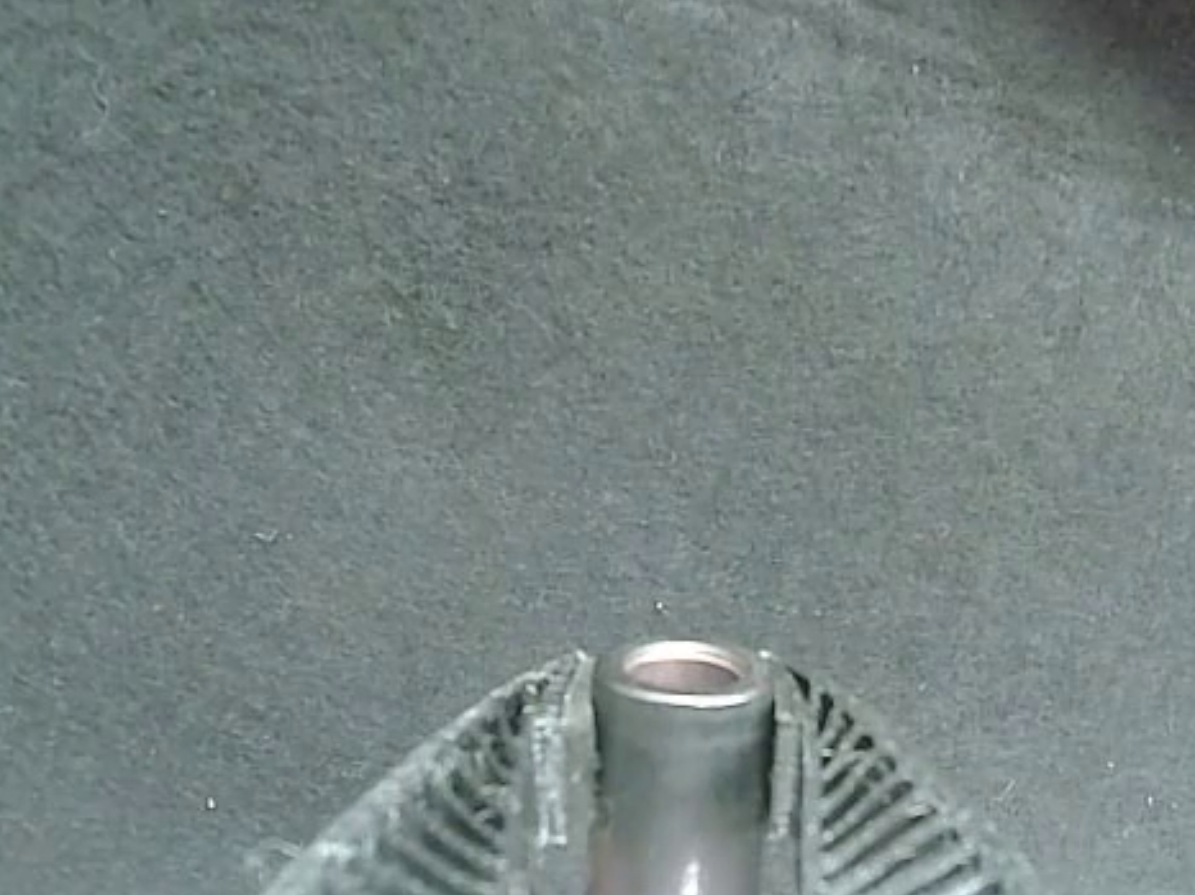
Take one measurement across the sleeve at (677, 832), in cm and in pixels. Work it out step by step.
Real size ≈ 1.8 cm
Endpoints: (593, 829), (763, 837)
Size in the image = sqrt((763 - 593)^2 + (837 - 829)^2) = 170 px
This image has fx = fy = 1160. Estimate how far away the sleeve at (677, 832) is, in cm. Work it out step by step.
Depth = focal length * real size / size in the image = 1160 * 1.8 / 170 = 12.3 cm
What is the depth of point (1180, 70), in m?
0.231
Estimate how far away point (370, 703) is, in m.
0.221
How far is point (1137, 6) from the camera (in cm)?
22.9
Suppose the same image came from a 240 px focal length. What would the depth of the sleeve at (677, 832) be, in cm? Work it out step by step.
Depth = focal length * real size / size in the image = 240 * 1.8 / 170 = 2.5 cm
